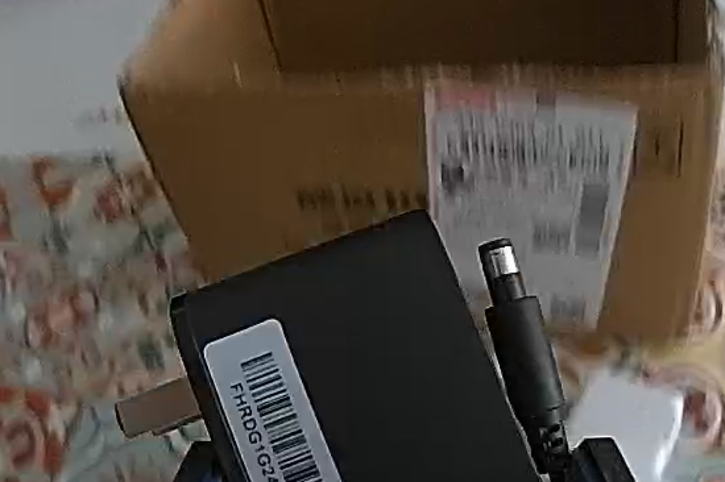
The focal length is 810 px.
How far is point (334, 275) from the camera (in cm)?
11.6
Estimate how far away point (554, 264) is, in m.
0.335
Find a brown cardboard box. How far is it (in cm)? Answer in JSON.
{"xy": [297, 162], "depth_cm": 32.0}
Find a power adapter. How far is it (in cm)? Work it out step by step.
Position in the image: (371, 448)
Opposite edges: (223, 474), (491, 360)
Apparent size = sqrt((491 - 223)^2 + (474 - 360)^2) = 291 px
Physical size ≈ 4.0 cm
Depth = focal length * physical size / apparent size = 810 * 4.0 / 291 = 11.1 cm
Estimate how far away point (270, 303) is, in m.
0.115
